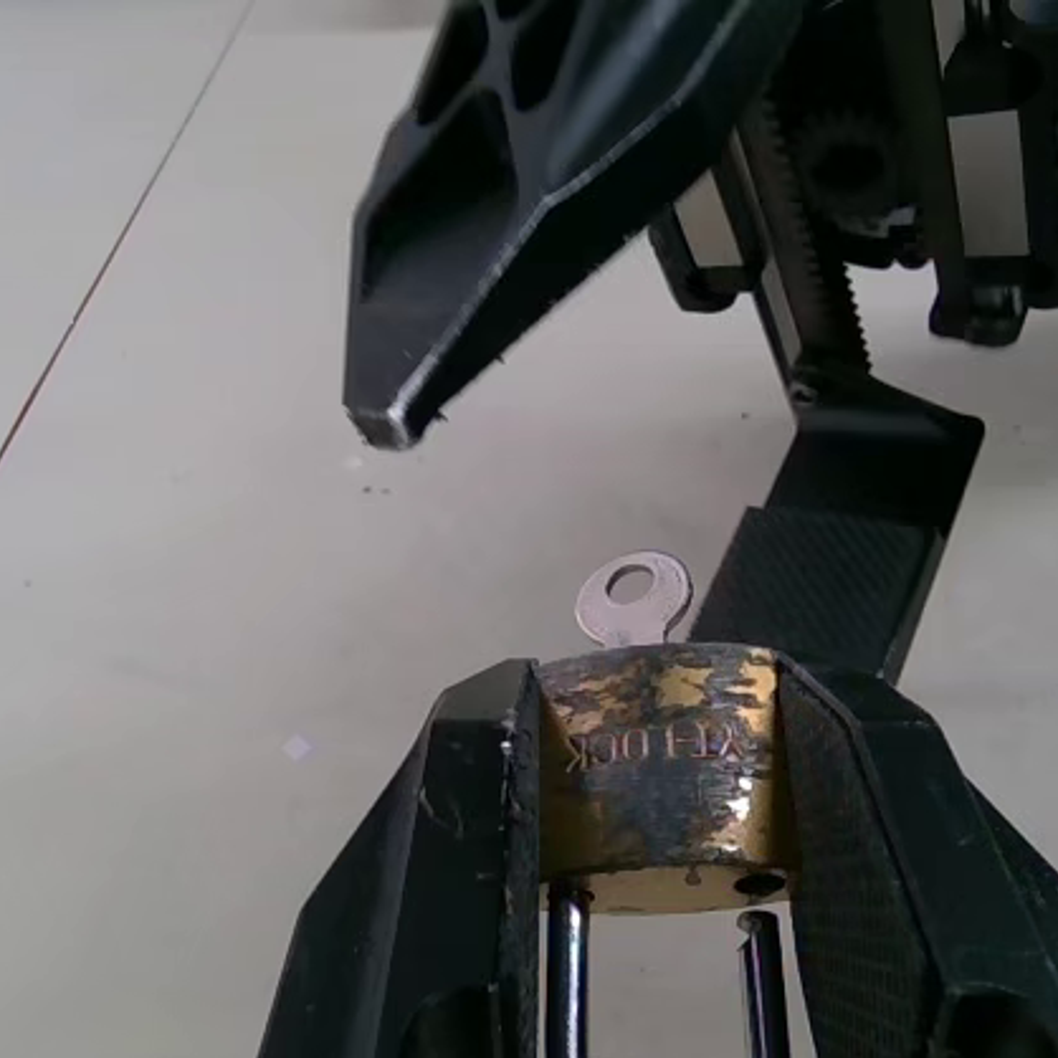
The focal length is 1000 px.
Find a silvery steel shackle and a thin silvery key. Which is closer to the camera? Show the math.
Silvery steel shackle: pixel (568, 993), depth: about 8.6 cm
Thin silvery key: pixel (639, 598), depth: about 11.8 cm
Compare the depths: 8.6 < 11.8
Closer: silvery steel shackle
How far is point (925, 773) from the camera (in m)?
0.07
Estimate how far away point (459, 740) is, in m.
0.08
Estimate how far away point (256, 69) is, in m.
0.44
